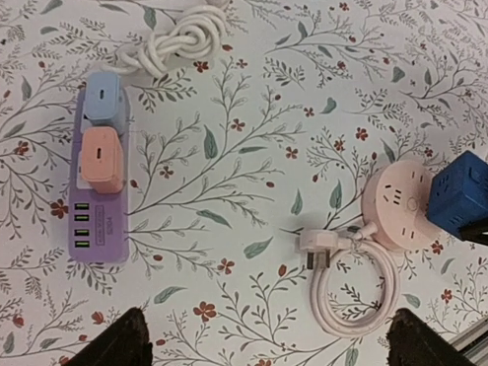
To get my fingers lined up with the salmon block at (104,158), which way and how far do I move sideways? 12.0 cm left
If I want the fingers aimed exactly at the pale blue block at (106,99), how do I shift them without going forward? 12.6 cm left / 2.8 cm up
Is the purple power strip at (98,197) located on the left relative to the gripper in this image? yes
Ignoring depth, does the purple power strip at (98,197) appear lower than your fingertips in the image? no
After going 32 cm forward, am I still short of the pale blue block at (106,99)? no
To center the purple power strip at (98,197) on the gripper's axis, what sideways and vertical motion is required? 14.2 cm left / 5.0 cm down
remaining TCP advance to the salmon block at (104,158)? 14.2 cm
